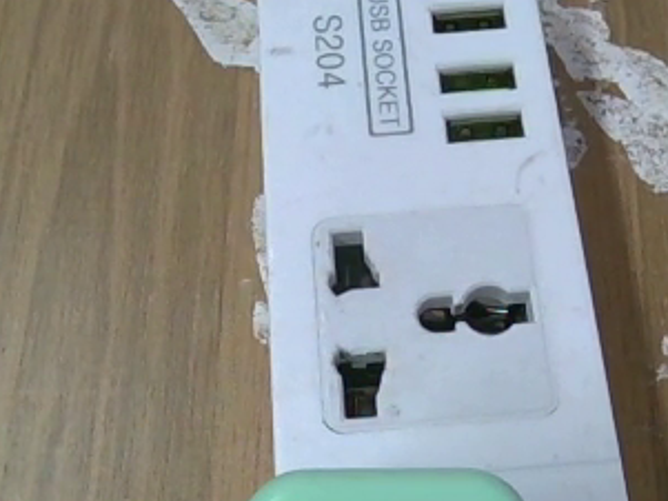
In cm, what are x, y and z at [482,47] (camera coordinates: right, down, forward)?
(2.5, -3.4, 14.8)

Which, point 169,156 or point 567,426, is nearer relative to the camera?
point 567,426

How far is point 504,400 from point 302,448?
0.097 ft

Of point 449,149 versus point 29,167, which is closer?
point 449,149

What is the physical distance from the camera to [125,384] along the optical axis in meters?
0.16

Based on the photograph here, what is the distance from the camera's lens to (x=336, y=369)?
12.5cm

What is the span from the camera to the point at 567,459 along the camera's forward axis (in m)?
0.12

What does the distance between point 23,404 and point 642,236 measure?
0.12 meters

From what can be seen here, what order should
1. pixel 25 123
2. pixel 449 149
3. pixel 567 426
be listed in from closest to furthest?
pixel 567 426
pixel 449 149
pixel 25 123

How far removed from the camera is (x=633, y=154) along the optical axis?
0.17 metres

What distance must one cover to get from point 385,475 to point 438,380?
0.169 feet

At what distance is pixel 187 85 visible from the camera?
0.19 meters

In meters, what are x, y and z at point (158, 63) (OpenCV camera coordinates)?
(-0.037, -0.039, 0.189)

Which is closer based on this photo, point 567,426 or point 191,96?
point 567,426

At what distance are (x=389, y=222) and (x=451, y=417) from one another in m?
0.03

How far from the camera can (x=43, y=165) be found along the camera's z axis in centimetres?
18.0

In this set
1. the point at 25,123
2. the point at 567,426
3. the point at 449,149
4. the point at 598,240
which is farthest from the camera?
the point at 25,123

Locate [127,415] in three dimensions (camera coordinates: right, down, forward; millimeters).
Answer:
(-37, 30, 156)

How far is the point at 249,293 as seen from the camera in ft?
0.54

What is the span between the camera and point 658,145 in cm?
17.2

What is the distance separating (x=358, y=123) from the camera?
5.63 inches

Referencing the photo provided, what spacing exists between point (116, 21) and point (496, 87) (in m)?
0.09

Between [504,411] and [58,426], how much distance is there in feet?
0.27
